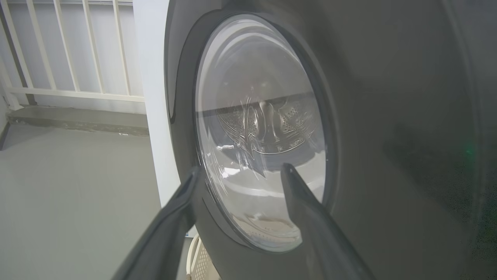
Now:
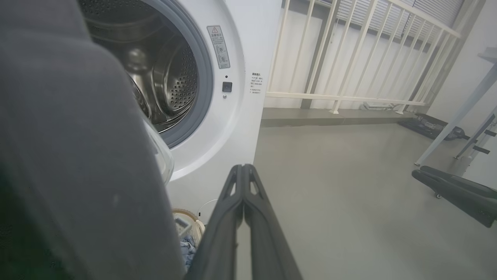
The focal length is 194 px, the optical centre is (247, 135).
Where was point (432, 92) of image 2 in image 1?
out of view
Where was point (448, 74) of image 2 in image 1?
out of view
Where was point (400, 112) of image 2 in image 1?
out of view
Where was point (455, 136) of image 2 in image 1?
out of view
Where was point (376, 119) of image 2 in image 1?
out of view
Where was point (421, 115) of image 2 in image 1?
out of view
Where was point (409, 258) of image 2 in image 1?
out of view
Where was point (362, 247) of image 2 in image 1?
out of view
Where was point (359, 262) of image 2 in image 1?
out of view
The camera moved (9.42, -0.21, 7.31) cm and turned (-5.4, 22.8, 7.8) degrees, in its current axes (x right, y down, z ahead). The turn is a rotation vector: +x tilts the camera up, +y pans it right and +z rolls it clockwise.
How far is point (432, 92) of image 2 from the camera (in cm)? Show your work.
Same point in image 1: out of view, so can't triangulate
Estimated depth ~ 186.2 cm
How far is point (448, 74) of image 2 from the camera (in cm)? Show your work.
Same point in image 1: out of view, so can't triangulate
Estimated depth ~ 177.6 cm
